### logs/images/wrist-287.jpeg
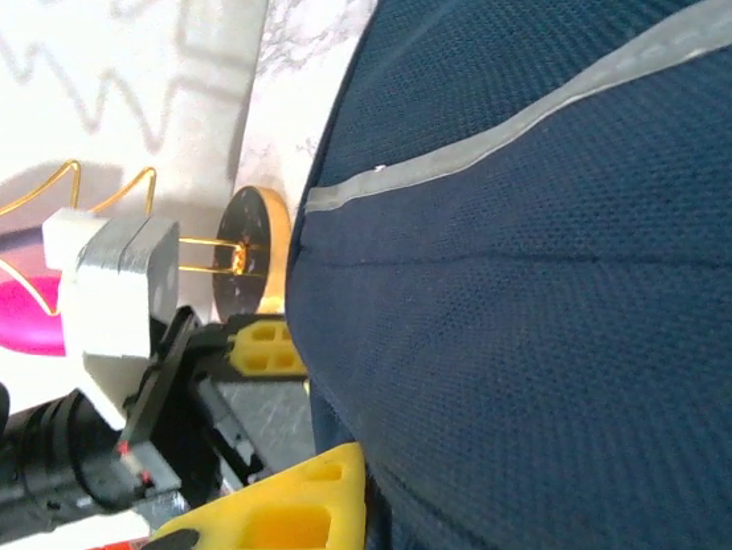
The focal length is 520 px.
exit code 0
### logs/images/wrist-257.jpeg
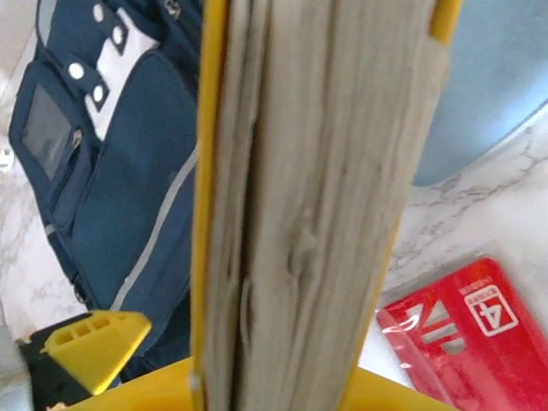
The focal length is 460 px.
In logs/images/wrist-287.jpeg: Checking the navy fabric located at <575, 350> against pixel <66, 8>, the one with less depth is the navy fabric located at <575, 350>.
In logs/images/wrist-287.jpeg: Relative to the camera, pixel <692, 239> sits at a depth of 66 mm.
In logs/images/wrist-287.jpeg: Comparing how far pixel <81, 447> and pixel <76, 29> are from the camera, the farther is pixel <76, 29>.
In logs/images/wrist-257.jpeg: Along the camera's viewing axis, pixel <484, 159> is 241 mm out.
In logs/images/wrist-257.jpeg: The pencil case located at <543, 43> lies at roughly 190 mm from the camera.
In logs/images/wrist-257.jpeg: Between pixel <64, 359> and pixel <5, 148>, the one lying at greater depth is pixel <5, 148>.
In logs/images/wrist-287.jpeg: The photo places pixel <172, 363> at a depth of 215 mm.
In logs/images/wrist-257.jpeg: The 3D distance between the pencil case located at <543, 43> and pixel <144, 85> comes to 253 mm.
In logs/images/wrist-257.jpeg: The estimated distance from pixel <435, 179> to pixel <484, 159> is 29 mm.
